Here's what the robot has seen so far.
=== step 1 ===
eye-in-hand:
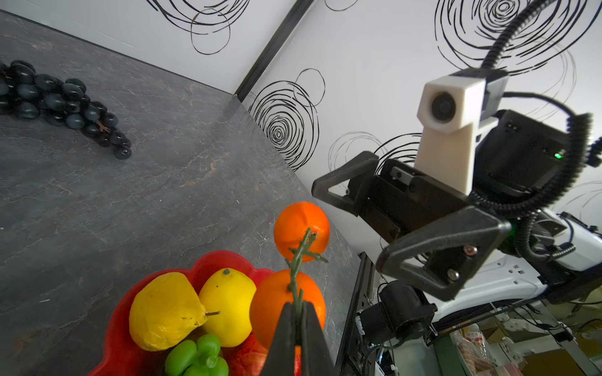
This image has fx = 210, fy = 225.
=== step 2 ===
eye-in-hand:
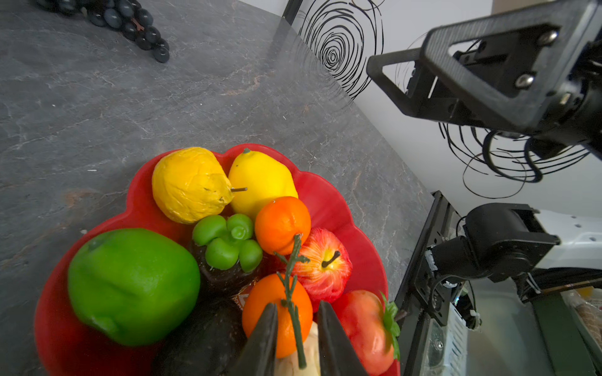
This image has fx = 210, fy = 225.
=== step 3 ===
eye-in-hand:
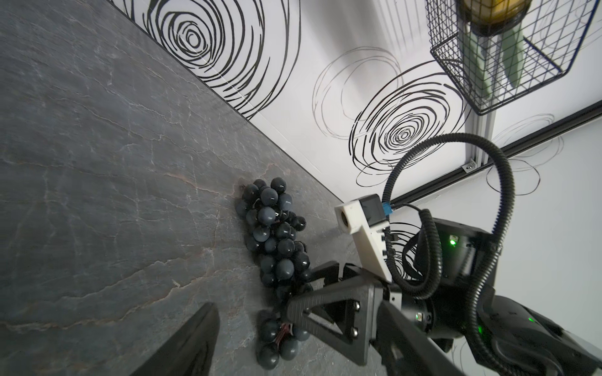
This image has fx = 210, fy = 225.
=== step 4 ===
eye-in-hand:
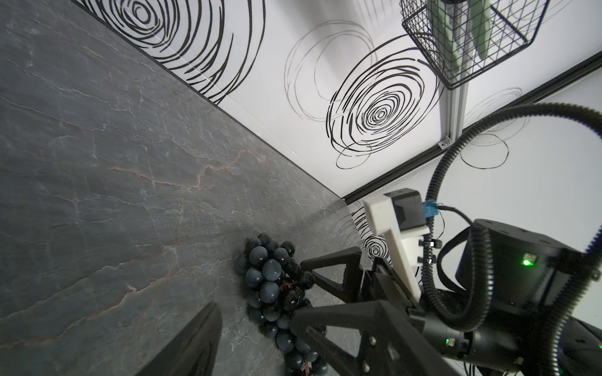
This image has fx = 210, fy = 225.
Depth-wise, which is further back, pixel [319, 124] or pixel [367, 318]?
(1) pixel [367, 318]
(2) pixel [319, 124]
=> (2) pixel [319, 124]
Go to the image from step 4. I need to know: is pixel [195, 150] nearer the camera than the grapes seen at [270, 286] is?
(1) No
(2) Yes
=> (1) No
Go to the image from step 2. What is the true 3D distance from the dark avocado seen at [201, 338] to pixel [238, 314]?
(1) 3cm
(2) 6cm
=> (1) 3cm
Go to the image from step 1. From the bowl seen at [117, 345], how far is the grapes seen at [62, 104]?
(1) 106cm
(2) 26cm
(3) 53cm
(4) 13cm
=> (2) 26cm
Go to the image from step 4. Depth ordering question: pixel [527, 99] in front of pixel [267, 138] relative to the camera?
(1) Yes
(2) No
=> (2) No
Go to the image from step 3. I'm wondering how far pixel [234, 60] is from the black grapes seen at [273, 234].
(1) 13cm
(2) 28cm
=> (2) 28cm
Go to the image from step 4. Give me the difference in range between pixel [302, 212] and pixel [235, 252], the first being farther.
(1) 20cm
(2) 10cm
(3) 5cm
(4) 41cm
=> (1) 20cm
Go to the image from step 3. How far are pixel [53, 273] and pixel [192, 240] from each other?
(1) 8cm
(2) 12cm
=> (1) 8cm
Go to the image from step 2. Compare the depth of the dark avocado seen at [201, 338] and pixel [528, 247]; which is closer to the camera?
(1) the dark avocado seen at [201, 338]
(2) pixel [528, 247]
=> (1) the dark avocado seen at [201, 338]
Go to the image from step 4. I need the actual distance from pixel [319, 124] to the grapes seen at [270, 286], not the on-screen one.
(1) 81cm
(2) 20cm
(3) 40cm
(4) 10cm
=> (3) 40cm
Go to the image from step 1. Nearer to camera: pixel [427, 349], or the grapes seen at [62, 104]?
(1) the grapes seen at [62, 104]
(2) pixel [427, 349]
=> (1) the grapes seen at [62, 104]
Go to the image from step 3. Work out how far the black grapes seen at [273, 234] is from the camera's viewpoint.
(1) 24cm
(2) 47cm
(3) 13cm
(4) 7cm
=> (1) 24cm
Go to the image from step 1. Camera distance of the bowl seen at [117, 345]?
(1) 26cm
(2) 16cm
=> (2) 16cm
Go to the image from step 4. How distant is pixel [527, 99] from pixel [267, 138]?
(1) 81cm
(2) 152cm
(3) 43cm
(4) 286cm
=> (1) 81cm
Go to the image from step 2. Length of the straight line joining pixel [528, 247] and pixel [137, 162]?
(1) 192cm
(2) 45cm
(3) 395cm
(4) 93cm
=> (2) 45cm
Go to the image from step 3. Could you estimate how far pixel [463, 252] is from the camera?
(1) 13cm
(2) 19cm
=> (2) 19cm
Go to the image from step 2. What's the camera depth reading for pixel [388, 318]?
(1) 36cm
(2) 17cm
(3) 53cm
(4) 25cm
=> (2) 17cm
